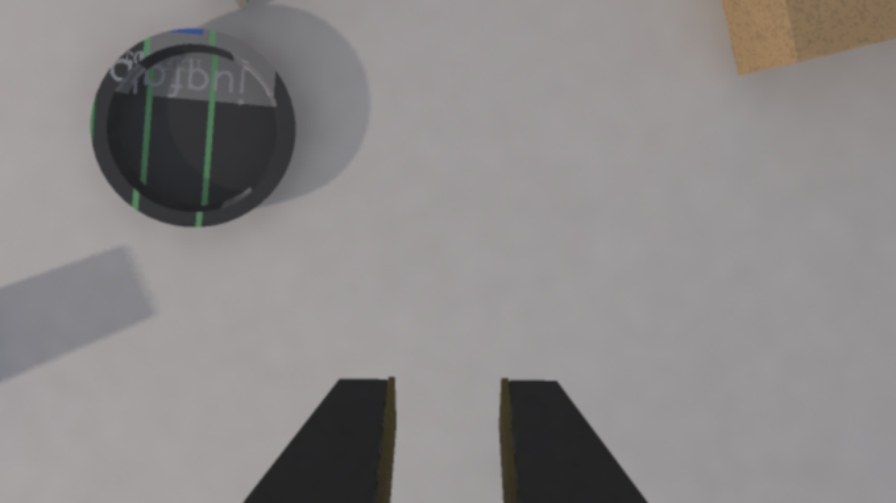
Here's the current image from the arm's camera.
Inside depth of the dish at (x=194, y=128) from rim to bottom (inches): 0.3
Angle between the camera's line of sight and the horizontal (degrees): 81
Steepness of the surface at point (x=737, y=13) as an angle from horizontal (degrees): 90
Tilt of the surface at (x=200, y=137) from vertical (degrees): 90
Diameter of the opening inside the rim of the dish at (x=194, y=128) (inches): 1.7
